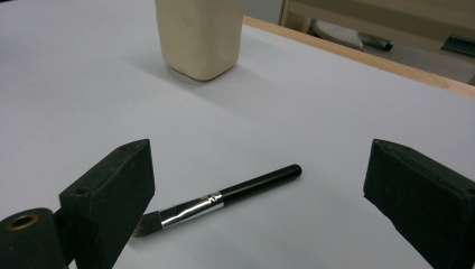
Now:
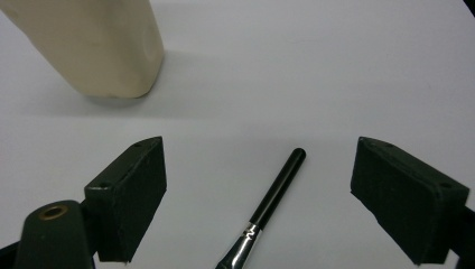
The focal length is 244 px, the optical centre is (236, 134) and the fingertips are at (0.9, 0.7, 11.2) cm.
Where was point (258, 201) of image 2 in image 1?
[237, 184]
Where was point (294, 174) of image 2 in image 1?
[281, 180]
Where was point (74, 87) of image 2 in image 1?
[162, 53]
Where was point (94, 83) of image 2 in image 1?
[176, 55]
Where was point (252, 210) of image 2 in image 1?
[228, 188]
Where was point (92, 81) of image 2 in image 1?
[175, 52]
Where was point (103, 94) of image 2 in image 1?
[177, 67]
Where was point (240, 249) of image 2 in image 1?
[197, 204]
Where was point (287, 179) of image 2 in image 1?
[271, 181]
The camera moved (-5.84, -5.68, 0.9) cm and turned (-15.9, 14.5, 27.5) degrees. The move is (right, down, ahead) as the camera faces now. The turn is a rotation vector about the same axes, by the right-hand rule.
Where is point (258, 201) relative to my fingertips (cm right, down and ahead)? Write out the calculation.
In image 1: (237, 184)
Lens distortion: small
Corrected for the turn = (237, 184) rotated by (15.9, -14.5, -27.5) degrees = (184, 127)
Parallax in x = 184 − 258 = -74 px
Pixels from centre = 184 − 236 = -52 px
Depth = (focal length × move right − pixels from centre × move ahead) / parallax = (244 × (-5.84) − (-52) × 0.9) / (-74) = (-1424.96 − (-46.8)) / (-74) = -1378.16 / (-74) = 18.6 cm
Right of the camera = (x − centre x) × depth / focal length = (258 − 236) × 18.6 / 244 = 1.7 cm
Down from the camera = (y − centre y) × depth / focal length = (201 − 134) × 18.6 / 244 = 5.1 cm
From the fingertips = (right, down, depth) − fingertips = (1.7, 5.1, 18.6) − (0.9, 0.7, 11.2) = (0.8, 4.4, 7.4) cm
Is that point where the fingertips would close? no
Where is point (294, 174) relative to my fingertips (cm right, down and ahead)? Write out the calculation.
In image 1: (281, 180)
Lens distortion: small
Corrected for the turn = (281, 180) rotated by (15.9, -14.5, -27.5) degrees = (220, 103)
Parallax in x = 220 − 294 = -74 px
Pixels from centre = 220 − 236 = -16 px
Depth = (focal length × move right − pixels from centre × move ahead) / parallax = (244 × (-5.84) − (-16) × 0.9) / (-74) = (-1424.96 − (-14.4)) / (-74) = -1410.56 / (-74) = 19.1 cm
Right of the camera = (x − centre x) × depth / focal length = (294 − 236) × 19.1 / 244 = 4.5 cm
Down from the camera = (y − centre y) × depth / focal length = (174 − 134) × 19.1 / 244 = 3.1 cm
From the fingertips = (right, down, depth) − fingertips = (4.5, 3.1, 19.1) − (0.9, 0.7, 11.2) = (3.6, 2.4, 7.9) cm
Is that point where the fingertips would close? no
